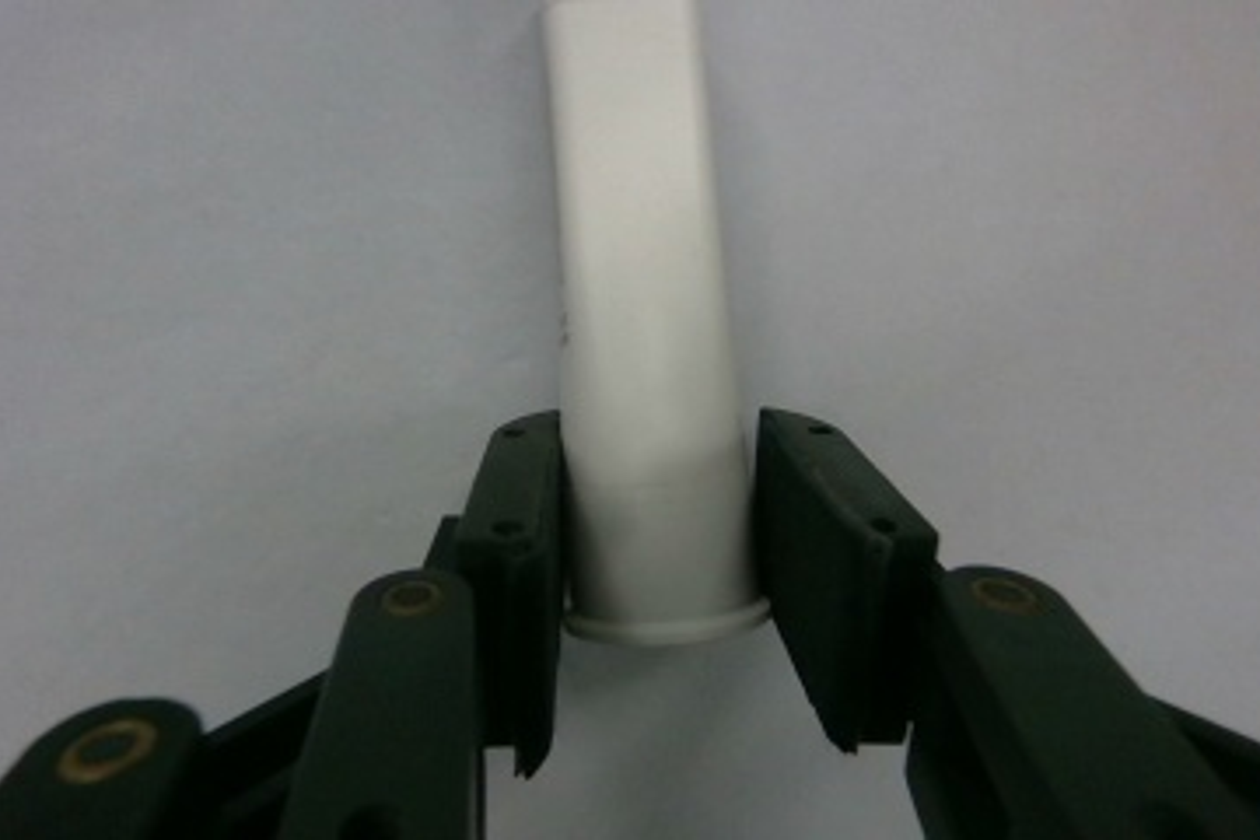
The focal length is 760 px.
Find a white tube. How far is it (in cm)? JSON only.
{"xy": [652, 425], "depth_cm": 8.1}
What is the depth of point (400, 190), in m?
0.110
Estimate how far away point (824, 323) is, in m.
0.115
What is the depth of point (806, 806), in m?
0.115
